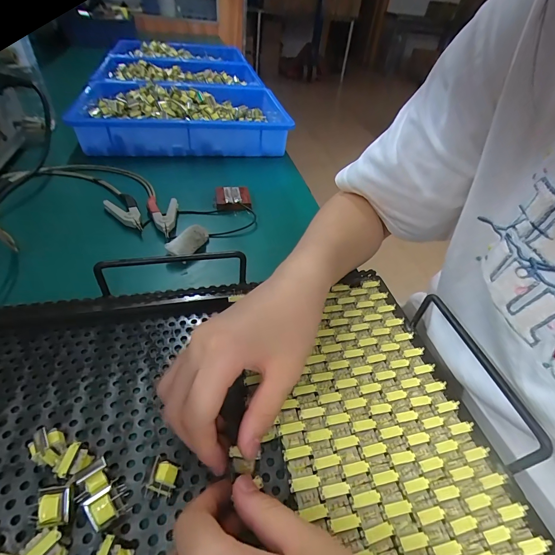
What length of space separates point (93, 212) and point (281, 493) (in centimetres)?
40.1

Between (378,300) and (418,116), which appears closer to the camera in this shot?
(418,116)

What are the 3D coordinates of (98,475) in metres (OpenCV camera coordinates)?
(-0.107, 0.118, 0.191)

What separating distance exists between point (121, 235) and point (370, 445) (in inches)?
13.92

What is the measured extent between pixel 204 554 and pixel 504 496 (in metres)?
0.191

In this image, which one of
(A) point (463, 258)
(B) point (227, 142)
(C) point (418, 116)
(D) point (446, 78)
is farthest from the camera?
(B) point (227, 142)

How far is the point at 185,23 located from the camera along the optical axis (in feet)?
6.153

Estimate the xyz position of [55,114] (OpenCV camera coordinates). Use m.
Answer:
(-0.457, -0.336, 0.660)

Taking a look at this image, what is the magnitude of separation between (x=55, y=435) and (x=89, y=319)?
10.7 cm

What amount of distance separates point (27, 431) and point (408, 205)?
0.356 m

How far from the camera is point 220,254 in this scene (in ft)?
0.956

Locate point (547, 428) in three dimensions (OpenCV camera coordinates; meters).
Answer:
(0.188, 0.105, 0.223)

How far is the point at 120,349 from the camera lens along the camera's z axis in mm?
274

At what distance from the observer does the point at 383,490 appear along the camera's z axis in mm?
201

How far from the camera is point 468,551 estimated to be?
0.183 m

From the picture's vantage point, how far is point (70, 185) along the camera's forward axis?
47.1cm

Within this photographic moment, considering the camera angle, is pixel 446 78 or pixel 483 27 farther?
pixel 446 78

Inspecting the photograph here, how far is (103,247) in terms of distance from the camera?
39.5cm

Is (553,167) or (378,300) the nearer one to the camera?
(553,167)

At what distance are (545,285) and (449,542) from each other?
0.558 feet

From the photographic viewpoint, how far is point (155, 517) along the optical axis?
19.3cm

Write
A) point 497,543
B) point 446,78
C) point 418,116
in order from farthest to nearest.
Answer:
point 418,116, point 446,78, point 497,543

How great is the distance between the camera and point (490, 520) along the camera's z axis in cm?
19.4
